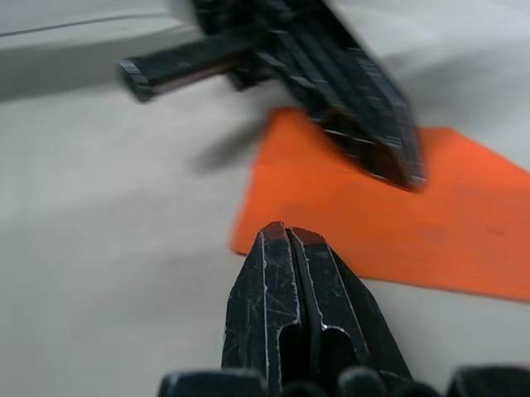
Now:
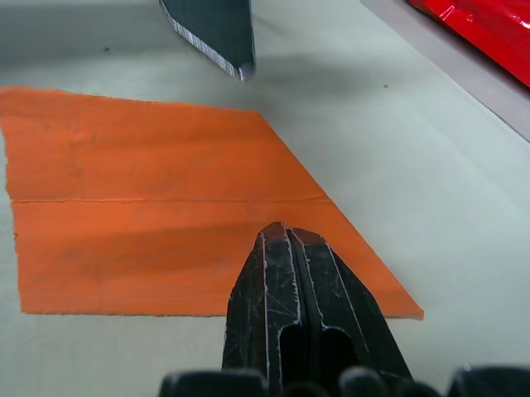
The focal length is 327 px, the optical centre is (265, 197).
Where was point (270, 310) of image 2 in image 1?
on the gripper
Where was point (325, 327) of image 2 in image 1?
on the gripper
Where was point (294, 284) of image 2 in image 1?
on the gripper
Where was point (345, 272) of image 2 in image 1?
on the gripper
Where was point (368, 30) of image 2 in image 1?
out of view
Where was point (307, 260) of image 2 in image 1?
on the gripper
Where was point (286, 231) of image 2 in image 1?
on the gripper
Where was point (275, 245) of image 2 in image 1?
on the gripper
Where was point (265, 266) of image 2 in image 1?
on the gripper
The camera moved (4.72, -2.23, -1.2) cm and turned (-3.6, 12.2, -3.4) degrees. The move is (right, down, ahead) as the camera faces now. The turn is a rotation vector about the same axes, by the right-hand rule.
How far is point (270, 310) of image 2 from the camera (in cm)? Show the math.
In image 1: it moves with the camera, so can't triangulate
Depth by eye ≈ 6.0 cm
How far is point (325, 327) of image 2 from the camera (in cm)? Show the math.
In image 1: it moves with the camera, so can't triangulate
Depth by eye ≈ 5.8 cm
